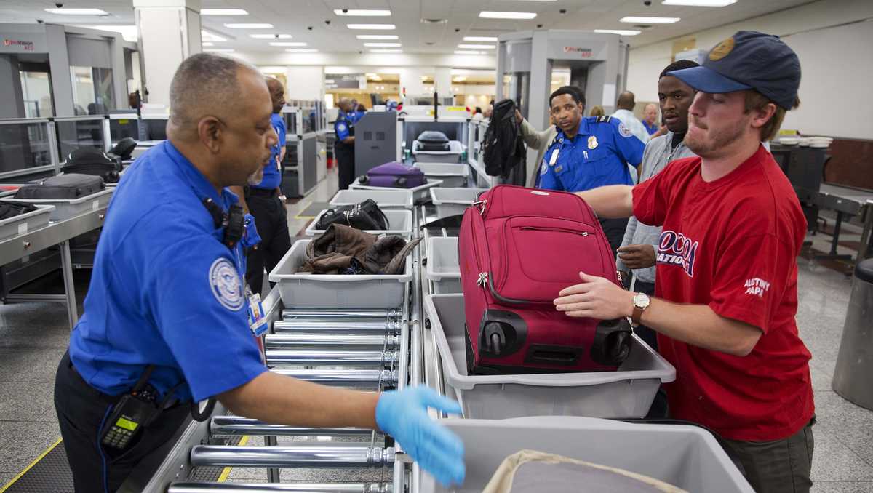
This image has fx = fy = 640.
The stainless steel roller at x=291, y=455, length end to end? Report lengths in m.
~0.44 m
In the real world, how wide is the red rolling suitcase at x=529, y=283? Report lengths in m.
~0.35 m
How wide is the stainless steel roller at x=291, y=455, for grasping purposes? Report lengths in m.
~0.04 m
Ranking the blue latex glove at x=423, y=431 and the red rolling suitcase at x=529, y=283 by distance from the camera, which comes out farther?
the red rolling suitcase
How wide does the hand have to open to take the blue latex glove at x=423, y=431? Report lengths in m.
~0.12 m
The gray plastic bin at x=543, y=387 is how far from the camera? Report lengths in m.
~1.37 m
Estimate the true distance between the blue latex glove at x=423, y=431 and the gray plastic bin at x=543, y=387. Report lengths in m.
~0.38 m
